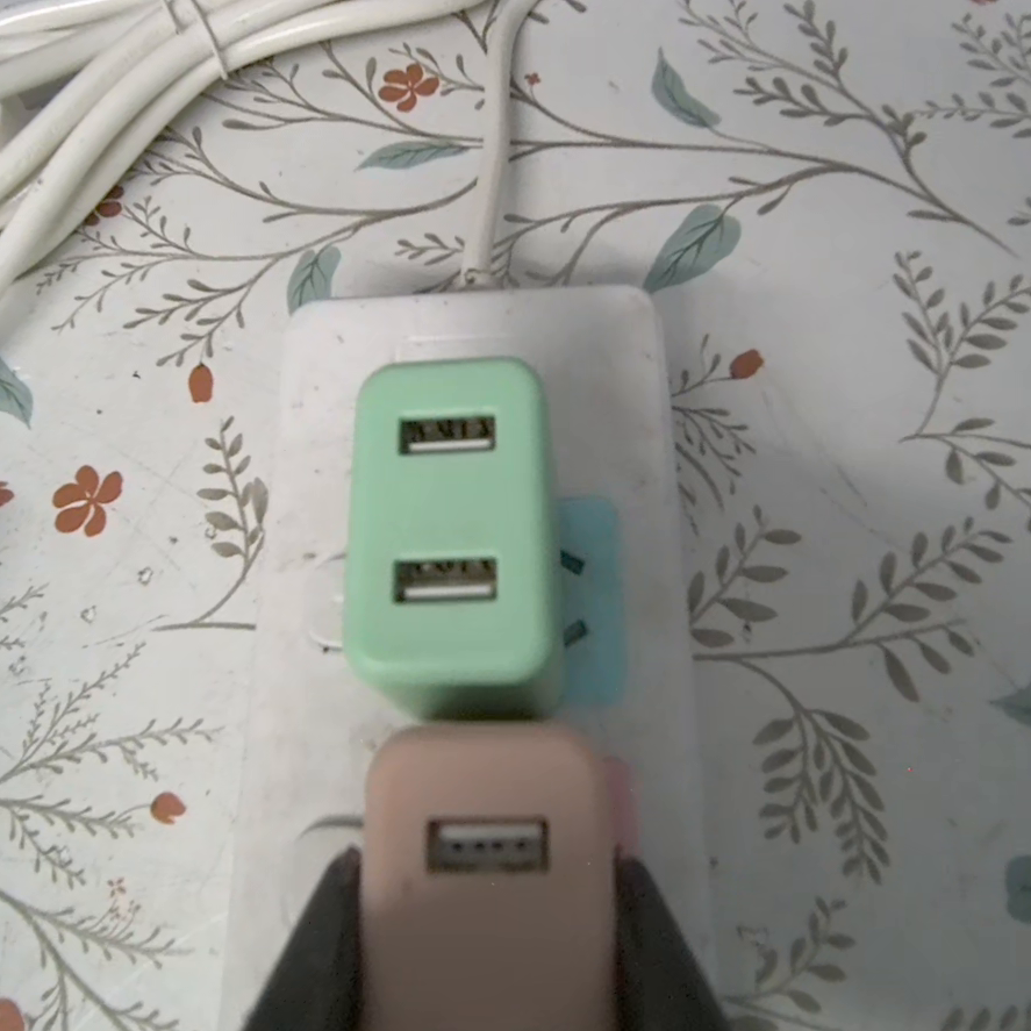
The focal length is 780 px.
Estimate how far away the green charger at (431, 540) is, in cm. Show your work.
True size: about 2.5 cm
Edge pixels: (348, 544), (556, 536)
Apparent size = sqrt((556 - 348)^2 + (544 - 536)^2) = 208 px
Distance = focal length * true size / apparent size = 780 * 2.5 / 208 = 9.4 cm
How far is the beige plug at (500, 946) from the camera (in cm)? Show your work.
True size: about 2.5 cm
Edge pixels: (362, 946), (615, 946)
Apparent size = 615 - 362 = 253 px
Distance = focal length * true size / apparent size = 780 * 2.5 / 253 = 7.7 cm
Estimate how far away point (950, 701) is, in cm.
15.5
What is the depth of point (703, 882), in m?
0.123
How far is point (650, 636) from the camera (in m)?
0.135
